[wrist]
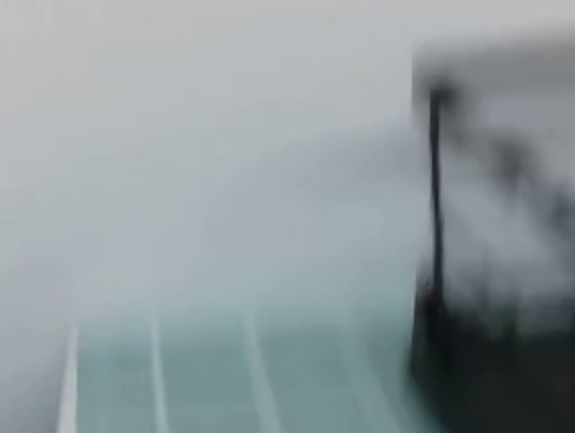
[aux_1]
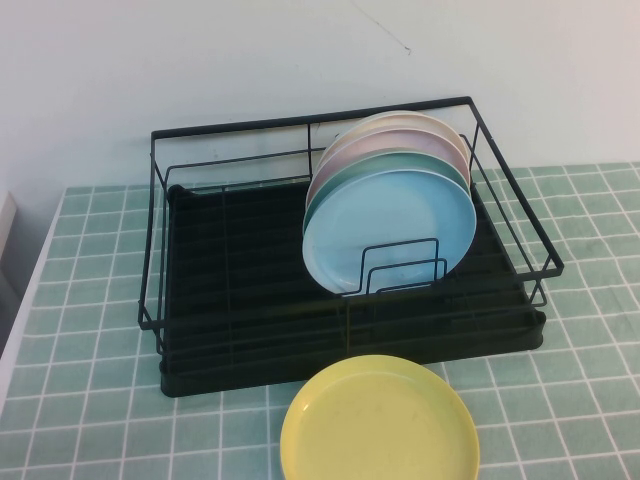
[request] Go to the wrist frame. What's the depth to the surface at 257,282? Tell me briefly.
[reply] Around 0.64 metres.
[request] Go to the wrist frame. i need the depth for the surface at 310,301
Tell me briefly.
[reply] Approximately 0.64 metres.
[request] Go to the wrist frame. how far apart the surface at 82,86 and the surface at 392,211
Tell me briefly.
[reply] approx 0.17 metres
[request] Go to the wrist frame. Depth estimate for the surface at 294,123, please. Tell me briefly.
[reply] Estimated at 0.61 metres.
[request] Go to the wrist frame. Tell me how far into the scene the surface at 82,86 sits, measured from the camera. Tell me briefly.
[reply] It's about 0.59 metres away.
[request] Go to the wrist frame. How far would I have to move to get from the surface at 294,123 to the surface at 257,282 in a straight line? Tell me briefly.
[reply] Approximately 0.08 metres.
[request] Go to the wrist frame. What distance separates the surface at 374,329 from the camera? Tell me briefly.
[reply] Roughly 0.63 metres from the viewpoint.
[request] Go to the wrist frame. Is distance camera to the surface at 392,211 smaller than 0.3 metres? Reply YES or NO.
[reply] NO
